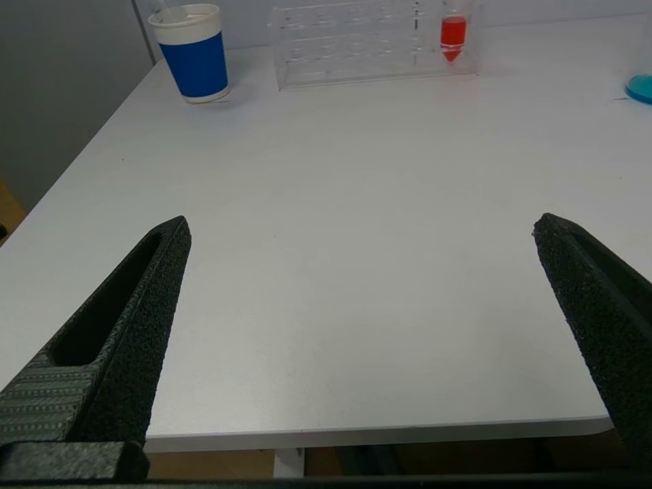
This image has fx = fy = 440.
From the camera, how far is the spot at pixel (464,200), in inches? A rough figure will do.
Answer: 13
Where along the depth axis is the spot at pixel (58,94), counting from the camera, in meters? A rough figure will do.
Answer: 0.81
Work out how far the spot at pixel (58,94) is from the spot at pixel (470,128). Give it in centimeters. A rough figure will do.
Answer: 76
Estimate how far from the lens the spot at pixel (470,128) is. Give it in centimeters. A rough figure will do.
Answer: 42
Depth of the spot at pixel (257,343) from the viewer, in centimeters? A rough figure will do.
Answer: 26
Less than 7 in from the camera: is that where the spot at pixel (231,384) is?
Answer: no
